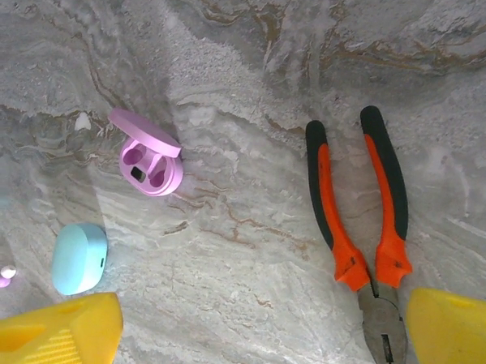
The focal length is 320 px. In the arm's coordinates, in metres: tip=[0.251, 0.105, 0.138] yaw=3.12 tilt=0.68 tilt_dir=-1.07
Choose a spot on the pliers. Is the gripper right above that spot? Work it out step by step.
Pliers: pixel (383, 312)
Going straight down, the gripper lands at: (334, 262)
Offset right in the picture ≈ 0.030 m
Offset up in the picture ≈ -0.025 m
Picture right, in the arm's axes = (cos(yaw), sin(yaw)) = (cos(3.12), sin(3.12)) = (-1.000, 0.022)
Picture up, in the arm's axes = (-sin(yaw), cos(yaw)) = (-0.022, -1.000)
Move = offset right × picture right + offset up × picture up = 0.030 × (-1.000, 0.022) + (-0.025) × (-0.022, -1.000) = (-0.029, 0.026) m
Target = tip + move = (0.251, 0.105) + (-0.029, 0.026) = (0.222, 0.131) m
Length of the move = √((-0.029)² + 0.026²) = 0.039 m
Lined up (within 0.02 m)? 0.039 ≥ 0.02, so no
